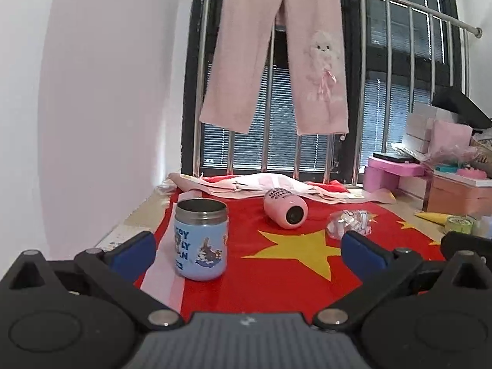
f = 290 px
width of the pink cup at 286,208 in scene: 3 inches
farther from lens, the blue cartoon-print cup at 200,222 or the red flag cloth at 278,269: the red flag cloth
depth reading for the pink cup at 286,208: 25 inches
